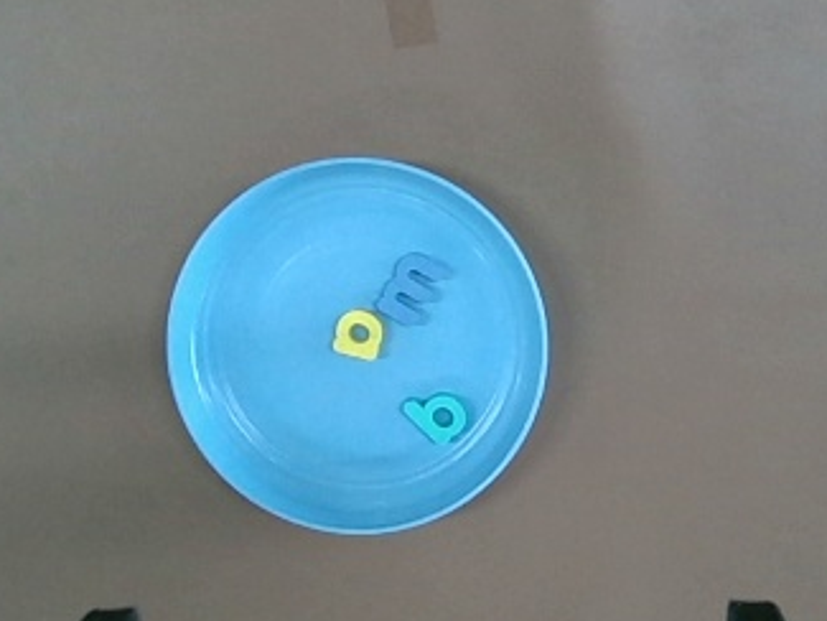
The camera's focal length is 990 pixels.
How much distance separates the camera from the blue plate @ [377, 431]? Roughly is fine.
54 cm or so.
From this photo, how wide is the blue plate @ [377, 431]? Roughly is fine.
It's about 20 cm across.
